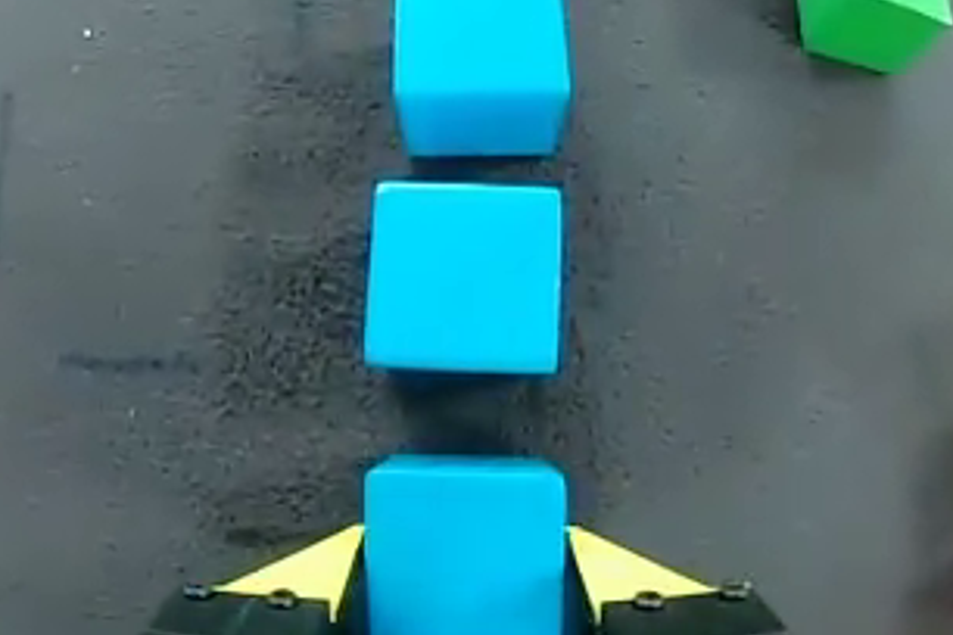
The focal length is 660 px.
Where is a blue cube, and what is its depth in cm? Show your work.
Position in the image: (478, 23)
Edges: (397, 57), (568, 57)
Size in the image = 568 - 397 = 171 px
Actual size ≈ 3.0 cm
Distance = focal length · actual size / size in the image = 660 · 3.0 / 171 = 11.6 cm
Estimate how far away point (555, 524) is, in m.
0.094
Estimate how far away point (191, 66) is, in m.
0.141
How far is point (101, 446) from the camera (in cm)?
12.7
